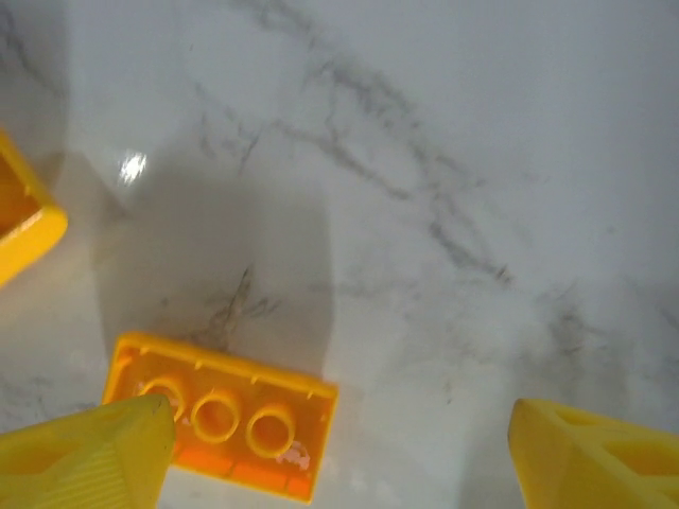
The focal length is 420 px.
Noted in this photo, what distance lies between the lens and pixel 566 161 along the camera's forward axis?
0.126 m

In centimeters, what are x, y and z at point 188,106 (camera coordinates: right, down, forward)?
(-4.7, -4.7, 12.8)

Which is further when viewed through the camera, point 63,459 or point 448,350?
point 448,350

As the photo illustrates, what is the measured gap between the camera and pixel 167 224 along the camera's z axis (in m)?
0.128

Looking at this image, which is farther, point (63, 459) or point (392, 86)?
point (392, 86)

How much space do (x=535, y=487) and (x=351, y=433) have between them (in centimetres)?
5.7

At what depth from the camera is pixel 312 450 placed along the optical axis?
0.114 meters

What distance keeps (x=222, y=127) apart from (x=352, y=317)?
71 mm

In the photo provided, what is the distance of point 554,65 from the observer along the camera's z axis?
12.6 centimetres

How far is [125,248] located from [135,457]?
7.0 centimetres

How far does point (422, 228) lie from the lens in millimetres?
127

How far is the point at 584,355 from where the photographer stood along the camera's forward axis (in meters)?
0.125

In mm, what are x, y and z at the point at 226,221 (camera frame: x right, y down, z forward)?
(-35, -11, 128)

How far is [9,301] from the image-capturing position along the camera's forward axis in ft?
0.424

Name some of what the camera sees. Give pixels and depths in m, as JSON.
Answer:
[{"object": "yellow brick", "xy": [229, 418], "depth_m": 0.116}, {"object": "marble table", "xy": [424, 159], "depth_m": 0.127}]

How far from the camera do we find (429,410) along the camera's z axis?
0.126m

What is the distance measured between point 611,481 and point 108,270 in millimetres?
134
